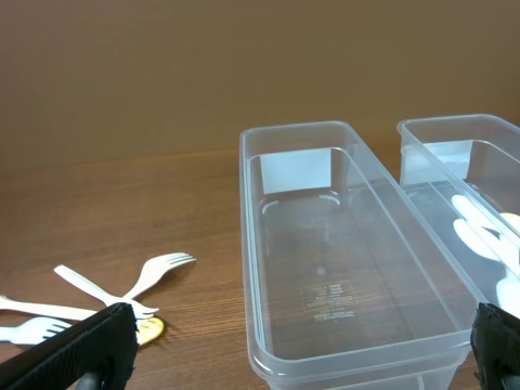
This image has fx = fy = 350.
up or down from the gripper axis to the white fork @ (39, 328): Down.
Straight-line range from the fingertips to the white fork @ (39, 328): 30.4 cm.
